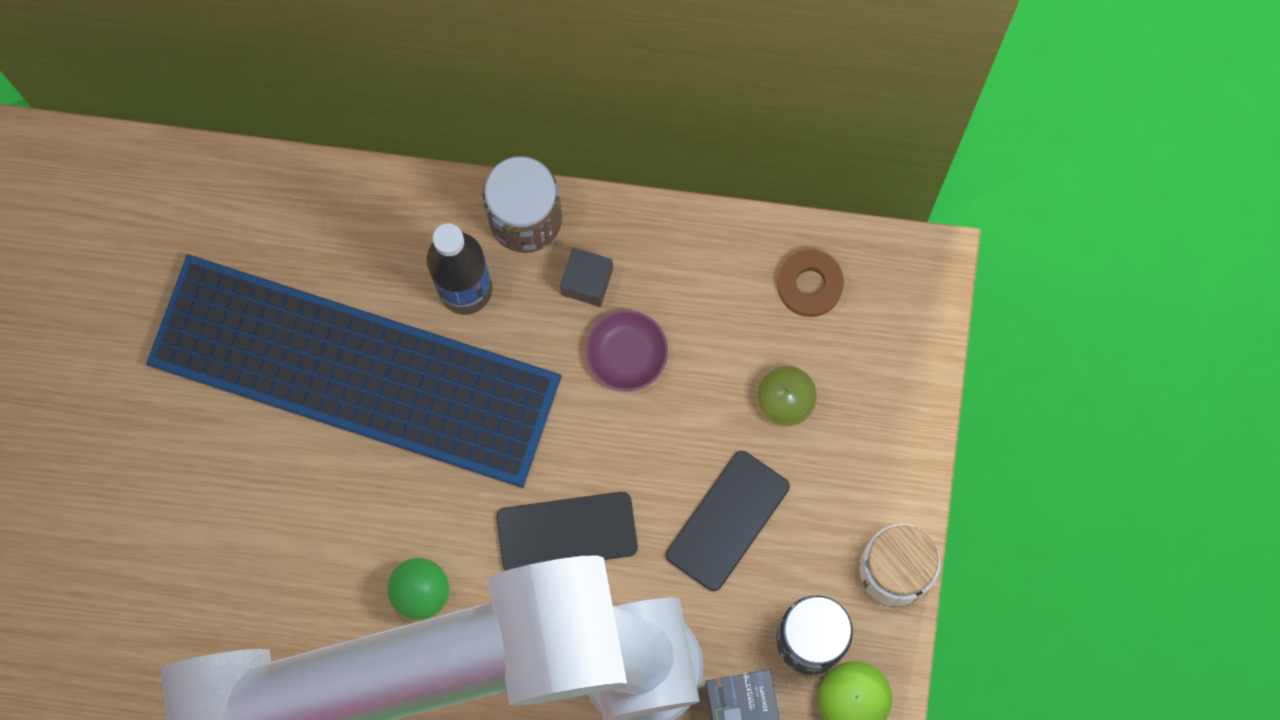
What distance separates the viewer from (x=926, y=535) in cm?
263.4

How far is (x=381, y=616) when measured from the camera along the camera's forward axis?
272.4 cm

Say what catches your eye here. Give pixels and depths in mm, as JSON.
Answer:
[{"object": "ball", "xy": [418, 589], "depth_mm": 2663}, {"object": "bowl", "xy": [626, 350], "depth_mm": 2774}]

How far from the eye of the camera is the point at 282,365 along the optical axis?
2.76m

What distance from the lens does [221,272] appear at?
2784 millimetres

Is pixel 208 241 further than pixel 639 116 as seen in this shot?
No

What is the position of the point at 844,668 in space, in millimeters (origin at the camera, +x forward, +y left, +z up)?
(2652, -213, -322)

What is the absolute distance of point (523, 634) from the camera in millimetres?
2072

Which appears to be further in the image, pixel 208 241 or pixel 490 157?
pixel 490 157

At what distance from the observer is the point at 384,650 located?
214.8 cm

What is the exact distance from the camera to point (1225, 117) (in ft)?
12.49

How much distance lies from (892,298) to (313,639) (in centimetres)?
72.9

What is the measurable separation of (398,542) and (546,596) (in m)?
0.69

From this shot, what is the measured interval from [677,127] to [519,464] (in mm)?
865

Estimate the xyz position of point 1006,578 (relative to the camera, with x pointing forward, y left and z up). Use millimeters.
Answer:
(3676, -530, -316)

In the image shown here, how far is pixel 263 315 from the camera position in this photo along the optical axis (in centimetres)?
277.1

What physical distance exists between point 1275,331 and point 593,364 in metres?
1.39

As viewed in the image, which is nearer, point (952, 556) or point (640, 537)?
point (640, 537)
